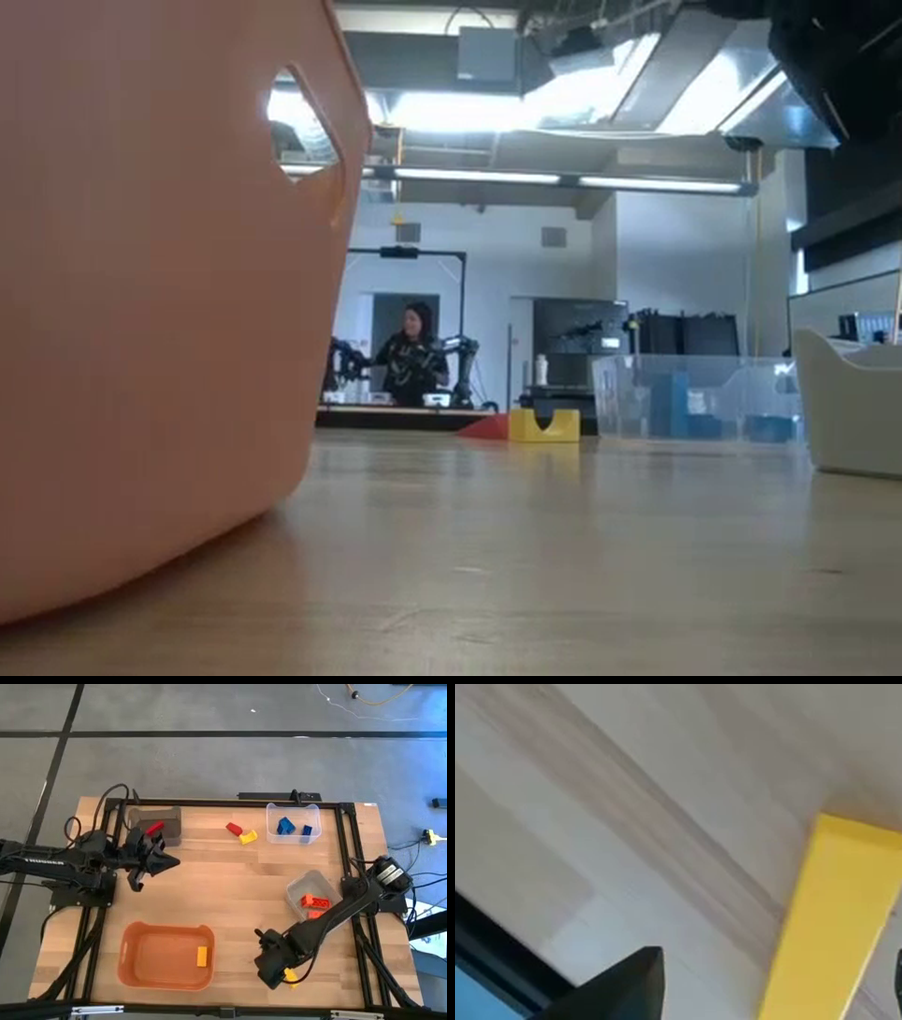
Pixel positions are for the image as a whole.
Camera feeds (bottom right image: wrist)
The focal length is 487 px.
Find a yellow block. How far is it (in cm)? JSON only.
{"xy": [836, 939], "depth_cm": 14.8}
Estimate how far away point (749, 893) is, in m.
0.160
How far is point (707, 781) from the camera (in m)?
0.144
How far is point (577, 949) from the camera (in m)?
0.187
